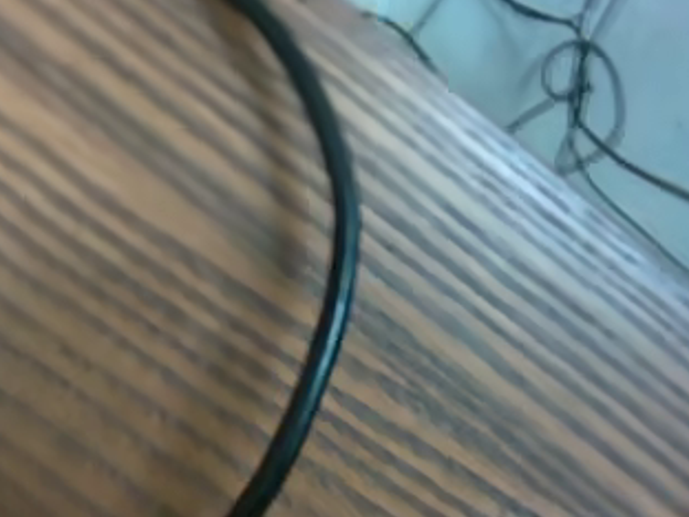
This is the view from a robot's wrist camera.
Which is nearer in depth, point 411,9 or point 65,442? Answer in a sentence.

Point 65,442 is closest.

Check if point 480,58 is closer to camera than point 509,188. Reply YES or NO.

NO

Estimate depth: point 166,345. Answer in a sentence.

That's 13.6 centimeters.

Point 372,241: more than 8 centimeters from the lens or not? Reply YES or NO.

YES

